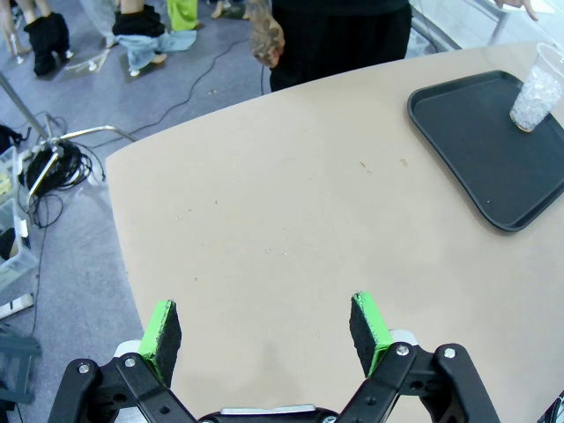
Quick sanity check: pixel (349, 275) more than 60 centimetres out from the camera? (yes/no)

no

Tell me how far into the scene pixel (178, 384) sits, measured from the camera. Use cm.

I'd estimate 28.4 centimetres.

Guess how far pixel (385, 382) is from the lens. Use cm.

Somewhere near 7.9 centimetres.

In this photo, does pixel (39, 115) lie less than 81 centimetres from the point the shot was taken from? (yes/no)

no

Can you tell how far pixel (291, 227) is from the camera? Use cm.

Pixel (291, 227) sits about 35.8 centimetres away.

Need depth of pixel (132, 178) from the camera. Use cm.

Pixel (132, 178) sits about 38.7 centimetres away.

